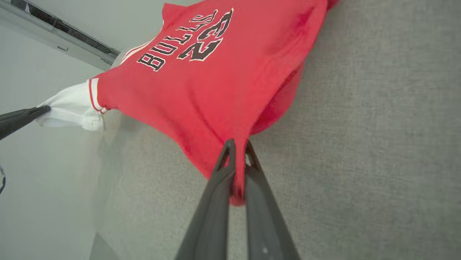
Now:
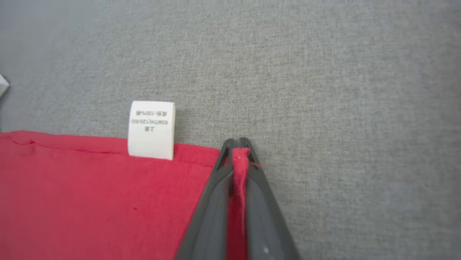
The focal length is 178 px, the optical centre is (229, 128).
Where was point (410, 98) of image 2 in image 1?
out of view
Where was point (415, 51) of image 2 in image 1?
out of view
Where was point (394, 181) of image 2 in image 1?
out of view
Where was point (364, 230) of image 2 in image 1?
out of view
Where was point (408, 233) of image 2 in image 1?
out of view
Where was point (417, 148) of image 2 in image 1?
out of view
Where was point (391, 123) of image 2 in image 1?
out of view
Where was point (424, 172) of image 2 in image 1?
out of view
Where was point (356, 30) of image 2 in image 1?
out of view
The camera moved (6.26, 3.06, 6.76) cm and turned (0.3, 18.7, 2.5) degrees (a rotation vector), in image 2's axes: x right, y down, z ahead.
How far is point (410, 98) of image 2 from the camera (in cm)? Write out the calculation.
In image 1: out of view, so can't triangulate
Depth by eye ≈ 8.5 cm
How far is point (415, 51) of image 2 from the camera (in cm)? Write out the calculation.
In image 1: out of view, so can't triangulate
Depth by eye ≈ 9.1 cm
